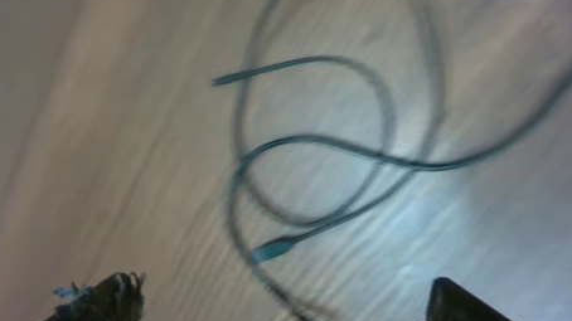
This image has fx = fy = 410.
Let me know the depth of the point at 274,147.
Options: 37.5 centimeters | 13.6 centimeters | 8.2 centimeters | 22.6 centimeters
37.5 centimeters
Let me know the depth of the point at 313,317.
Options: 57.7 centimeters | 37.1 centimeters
37.1 centimeters
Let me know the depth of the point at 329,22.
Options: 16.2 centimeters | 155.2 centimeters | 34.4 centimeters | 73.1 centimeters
34.4 centimeters
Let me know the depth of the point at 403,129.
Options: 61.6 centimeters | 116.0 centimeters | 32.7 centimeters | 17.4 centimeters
32.7 centimeters
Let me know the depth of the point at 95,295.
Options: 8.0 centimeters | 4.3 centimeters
8.0 centimeters
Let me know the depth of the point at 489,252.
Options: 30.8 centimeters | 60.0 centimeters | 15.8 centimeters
30.8 centimeters
